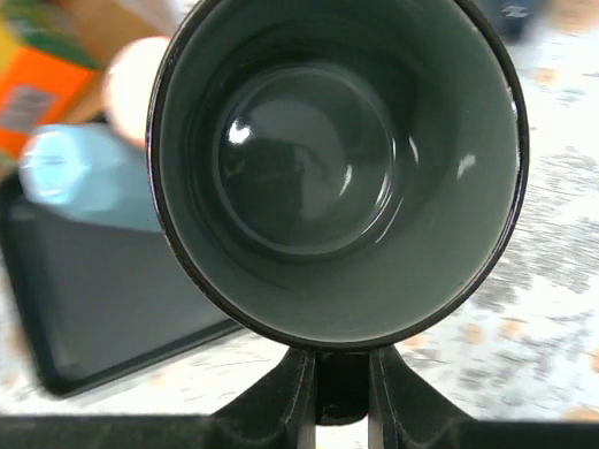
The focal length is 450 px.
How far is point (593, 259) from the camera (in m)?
0.316
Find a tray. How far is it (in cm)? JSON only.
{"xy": [105, 298], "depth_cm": 45.4}
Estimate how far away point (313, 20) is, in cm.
10.9
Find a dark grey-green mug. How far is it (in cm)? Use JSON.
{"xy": [338, 143], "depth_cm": 14.0}
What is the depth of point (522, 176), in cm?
10.4
